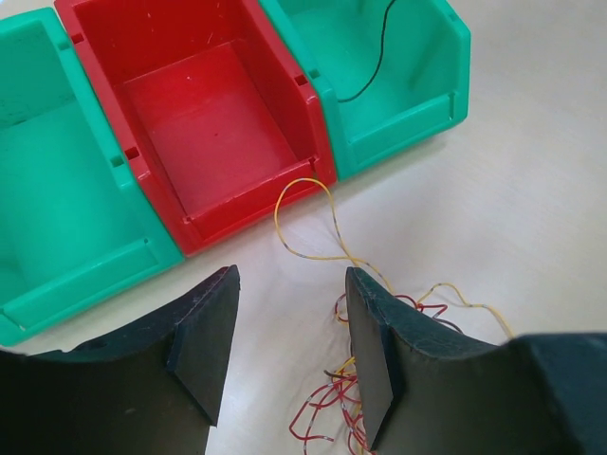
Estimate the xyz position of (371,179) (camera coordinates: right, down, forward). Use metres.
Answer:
(0.054, -0.044, 0.306)

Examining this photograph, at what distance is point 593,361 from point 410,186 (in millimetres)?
286

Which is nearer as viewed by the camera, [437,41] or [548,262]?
[437,41]

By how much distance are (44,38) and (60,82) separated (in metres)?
0.040

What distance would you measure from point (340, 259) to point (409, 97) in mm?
158

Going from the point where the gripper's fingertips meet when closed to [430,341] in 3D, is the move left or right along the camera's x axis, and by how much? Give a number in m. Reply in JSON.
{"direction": "right", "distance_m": 0.031}

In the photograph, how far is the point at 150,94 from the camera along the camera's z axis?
0.308m

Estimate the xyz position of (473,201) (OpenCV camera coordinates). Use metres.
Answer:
(0.139, -0.026, 0.307)

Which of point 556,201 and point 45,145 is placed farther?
point 556,201

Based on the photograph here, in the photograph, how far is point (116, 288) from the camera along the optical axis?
0.239 metres

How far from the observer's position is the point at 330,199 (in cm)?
29.8

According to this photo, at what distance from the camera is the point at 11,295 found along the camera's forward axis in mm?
238

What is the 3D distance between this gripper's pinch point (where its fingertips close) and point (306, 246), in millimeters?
138

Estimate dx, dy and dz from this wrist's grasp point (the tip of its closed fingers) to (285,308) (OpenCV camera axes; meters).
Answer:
(-0.010, 0.040, 0.124)

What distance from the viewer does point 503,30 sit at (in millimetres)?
358

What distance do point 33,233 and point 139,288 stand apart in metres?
0.089

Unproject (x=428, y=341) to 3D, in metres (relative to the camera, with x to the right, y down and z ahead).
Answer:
(0.024, 0.022, 0.074)

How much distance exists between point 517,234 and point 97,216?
33.2 cm

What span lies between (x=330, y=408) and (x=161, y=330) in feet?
0.680

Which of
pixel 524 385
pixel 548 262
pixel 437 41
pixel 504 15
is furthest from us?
pixel 504 15

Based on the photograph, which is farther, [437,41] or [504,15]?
[504,15]

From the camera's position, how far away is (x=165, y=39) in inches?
11.46

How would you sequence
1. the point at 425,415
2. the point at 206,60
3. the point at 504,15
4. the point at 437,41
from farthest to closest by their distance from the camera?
the point at 504,15 → the point at 206,60 → the point at 437,41 → the point at 425,415

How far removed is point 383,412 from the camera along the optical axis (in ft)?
0.255

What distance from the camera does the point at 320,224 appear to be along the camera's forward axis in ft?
0.961

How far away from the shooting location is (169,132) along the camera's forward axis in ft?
0.985

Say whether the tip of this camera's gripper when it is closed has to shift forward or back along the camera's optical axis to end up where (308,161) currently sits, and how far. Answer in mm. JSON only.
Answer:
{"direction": "forward", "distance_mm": 108}
